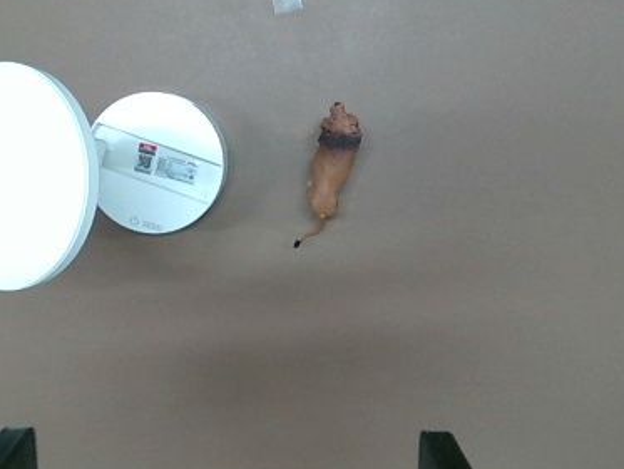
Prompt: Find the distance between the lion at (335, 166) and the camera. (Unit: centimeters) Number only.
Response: 52.3

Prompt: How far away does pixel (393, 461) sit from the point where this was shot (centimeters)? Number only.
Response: 60.9

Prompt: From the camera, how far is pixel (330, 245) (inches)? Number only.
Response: 22.6

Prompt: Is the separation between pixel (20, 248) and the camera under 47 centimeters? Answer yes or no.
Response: yes

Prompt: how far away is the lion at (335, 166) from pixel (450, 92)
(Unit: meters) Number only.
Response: 0.123

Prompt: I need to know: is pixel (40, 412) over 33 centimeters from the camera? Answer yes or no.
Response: yes

